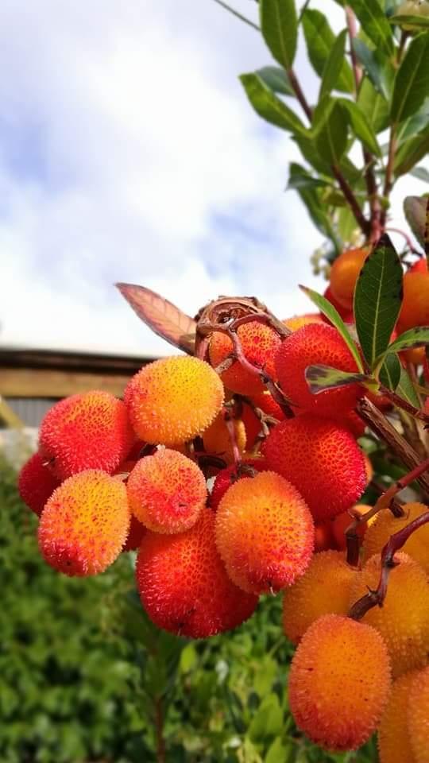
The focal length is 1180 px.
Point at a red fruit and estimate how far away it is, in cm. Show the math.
Location: (189, 583)
Opposite edges: (151, 532), (226, 629)
Size in the image = √((226 − 151)² + (629 − 532)²) = 123 px
Real size ≈ 2.5 cm
Distance from the camera = focal length × real size ÷ size in the image = 1180 × 2.5 ÷ 123 = 24.0 cm
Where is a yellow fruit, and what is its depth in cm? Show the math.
Location: (338, 683)
Opposite edges: (335, 749), (343, 617)
Size in the image = √((343 − 335)² + (749 − 617)²) = 132 px
Real size ≈ 2.4 cm
Distance from the camera = focal length × real size ÷ size in the image = 1180 × 2.4 ÷ 132 = 21.5 cm
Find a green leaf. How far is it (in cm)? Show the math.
Location: (377, 300)
Opposite edges: (371, 369), (385, 234)
Size in the image = √((385 − 371)² + (369 − 234)²) = 136 px
Real size ≈ 2.7 cm
Distance from the camera = focal length × real size ÷ size in the image = 1180 × 2.7 ÷ 136 = 23.4 cm
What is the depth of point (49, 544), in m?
0.24
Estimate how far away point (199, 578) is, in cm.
23.6
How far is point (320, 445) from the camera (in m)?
0.24
